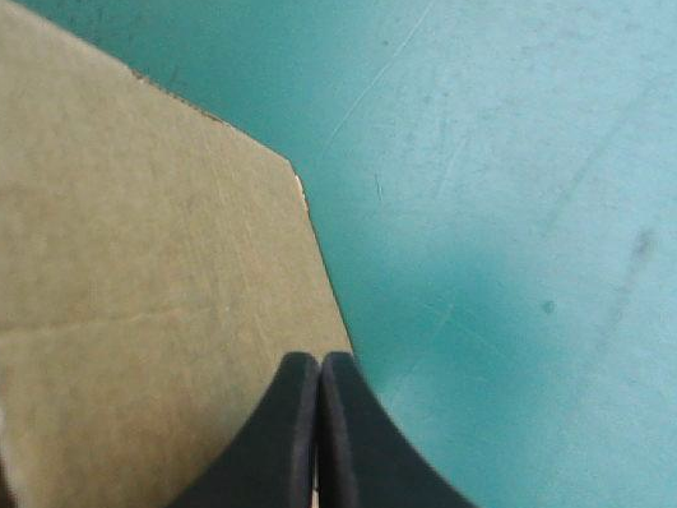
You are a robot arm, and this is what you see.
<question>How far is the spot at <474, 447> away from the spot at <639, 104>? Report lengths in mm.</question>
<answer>135 mm</answer>
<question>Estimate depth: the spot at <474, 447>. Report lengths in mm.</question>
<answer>238 mm</answer>
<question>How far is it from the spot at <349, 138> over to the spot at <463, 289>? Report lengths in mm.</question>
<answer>72 mm</answer>
